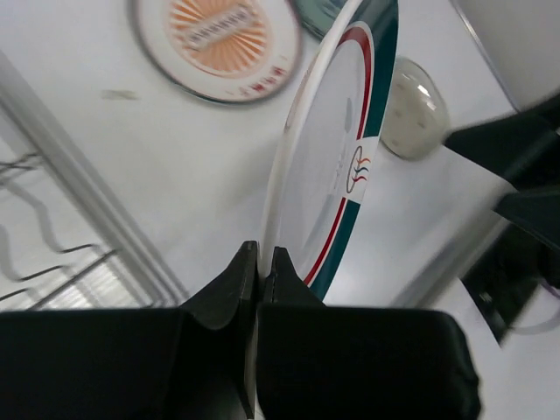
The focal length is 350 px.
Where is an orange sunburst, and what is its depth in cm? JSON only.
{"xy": [220, 35], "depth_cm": 40.6}
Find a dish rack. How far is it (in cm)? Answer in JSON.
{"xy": [73, 253], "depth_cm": 32.0}
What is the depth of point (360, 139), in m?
0.208
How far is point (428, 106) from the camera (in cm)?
51.5
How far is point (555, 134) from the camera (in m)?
0.266
